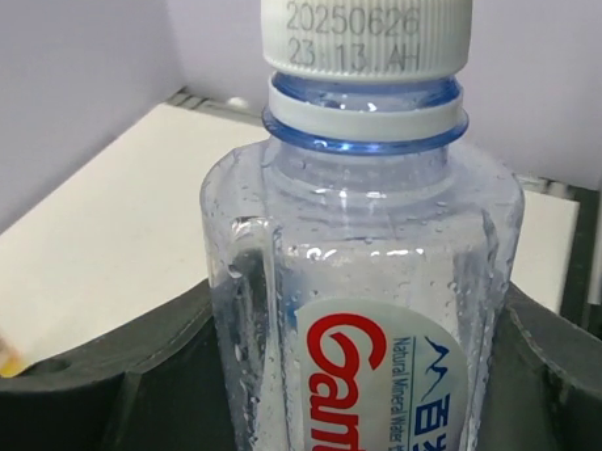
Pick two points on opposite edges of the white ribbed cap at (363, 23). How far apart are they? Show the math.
Physical size ≈ 2.9 cm
Endpoints: (262, 23), (470, 23)
Apparent size = 470 - 262 = 208 px
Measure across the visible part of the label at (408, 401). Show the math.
Physical size ≈ 2.5 cm
Endpoints: (303, 401), (466, 401)
Apparent size = 466 - 303 = 163 px
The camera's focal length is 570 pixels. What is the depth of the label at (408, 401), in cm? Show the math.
Depth = focal length × physical size / apparent size = 570 × 2.5 / 163 = 8.7 cm
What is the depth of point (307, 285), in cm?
7.7
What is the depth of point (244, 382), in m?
0.098
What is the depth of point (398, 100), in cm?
7.7
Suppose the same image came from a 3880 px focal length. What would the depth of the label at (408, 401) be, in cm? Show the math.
Depth = focal length × physical size / apparent size = 3880 × 2.5 / 163 = 59.5 cm
